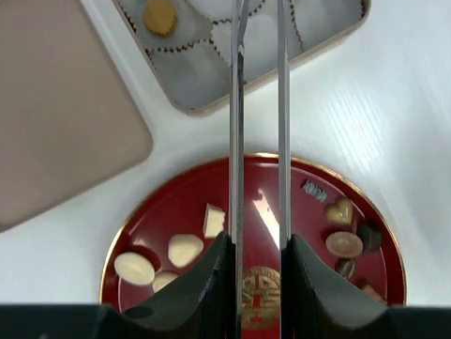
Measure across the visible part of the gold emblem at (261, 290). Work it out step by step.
True size ≈ 6.8 cm
Edges: (261, 267), (261, 329)
Apparent size = 329 - 267 = 62 px
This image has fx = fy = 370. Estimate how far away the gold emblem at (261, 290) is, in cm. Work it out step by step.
Depth = focal length · true size / apparent size = 370 · 6.8 / 62 = 40.6 cm
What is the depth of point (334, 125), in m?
0.36
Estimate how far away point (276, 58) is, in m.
0.34
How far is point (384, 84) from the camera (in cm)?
36.1
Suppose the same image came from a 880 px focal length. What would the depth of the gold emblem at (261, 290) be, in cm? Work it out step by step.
Depth = focal length · true size / apparent size = 880 · 6.8 / 62 = 96.5 cm
